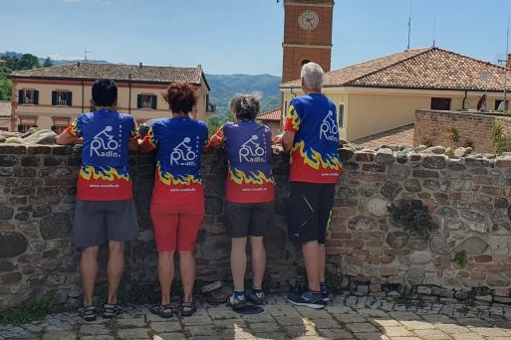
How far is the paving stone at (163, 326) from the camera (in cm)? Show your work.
Edge pixels: (150, 326), (180, 324)
Physical span: about 22.9 cm
Apparent span = sqrt((180 - 150)^2 + (326 - 324)^2) = 30 px
Focal length: about 600 px
Depth = focal length * physical span / apparent span = 600 * 22.9 / 30 = 458.0 cm
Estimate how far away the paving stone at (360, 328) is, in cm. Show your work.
Edge pixels: (347, 327), (376, 327)
Physical span: about 22.6 cm
Apparent span = 376 - 347 = 29 px
Depth = focal length * physical span / apparent span = 600 * 22.6 / 29 = 467.6 cm
